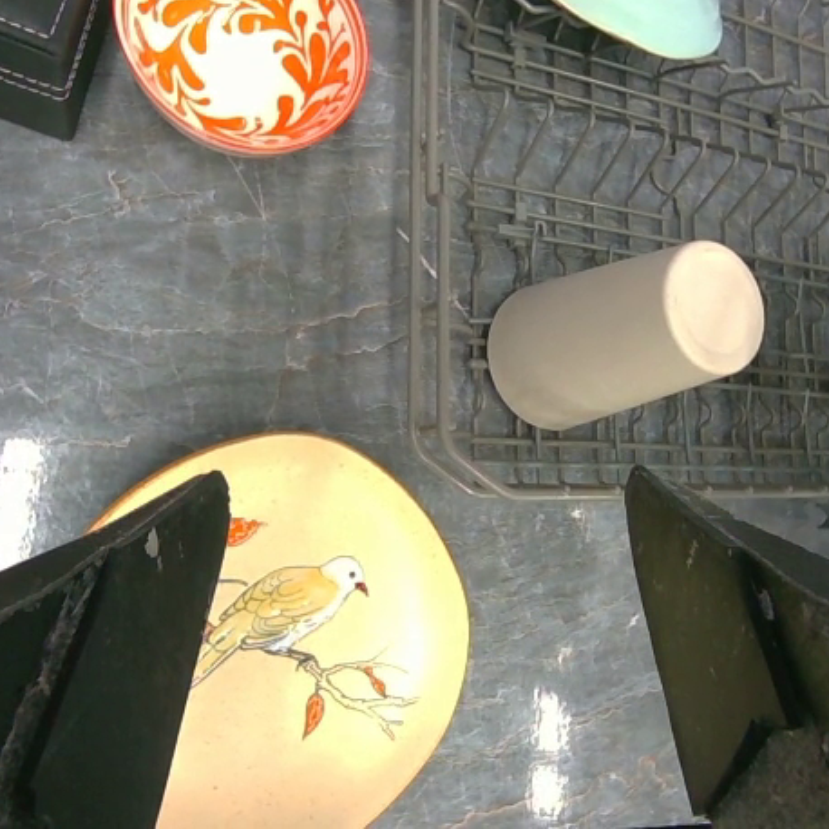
Looking at the frame, which way is the pale green plate at column 654, row 4 from the bird plate at column 333, row 657, up or down? Return JSON.
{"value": "up"}
In this photo, would you say the small red-orange bowl at column 245, row 49 is down or up from the beige cup at column 610, row 339? Return JSON.
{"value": "up"}
What horizontal direction, left or right, takes the beige cup at column 610, row 339 to the small red-orange bowl at column 245, row 49 in this picture? Return JSON.
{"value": "left"}
Which way, left or right, should the pale green plate at column 654, row 4 be dragged across the image to reach the bird plate at column 333, row 657? Return JSON.
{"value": "left"}
